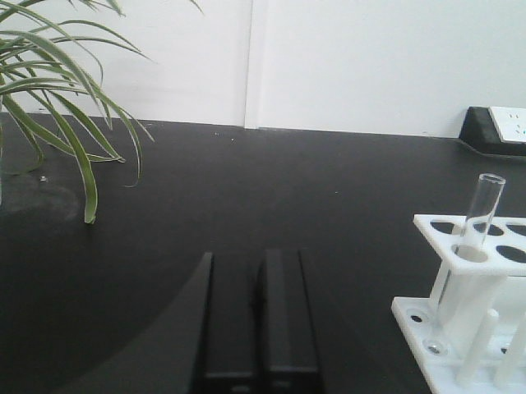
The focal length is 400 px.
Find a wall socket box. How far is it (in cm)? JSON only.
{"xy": [508, 119], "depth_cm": 79.3}
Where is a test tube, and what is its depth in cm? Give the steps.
Location: (490, 185)
Endpoints: (468, 259), (492, 174)
Size in pixels = √((492 - 468)² + (259 - 174)²) = 88 px
Physical size ≈ 6.1 cm
Depth = focal length · physical size / size in pixels = 400 · 6.1 / 88 = 27.7 cm
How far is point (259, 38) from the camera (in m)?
0.737
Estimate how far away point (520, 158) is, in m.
0.761
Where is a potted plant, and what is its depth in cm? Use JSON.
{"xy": [39, 47], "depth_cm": 32.6}
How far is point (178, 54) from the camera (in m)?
0.744
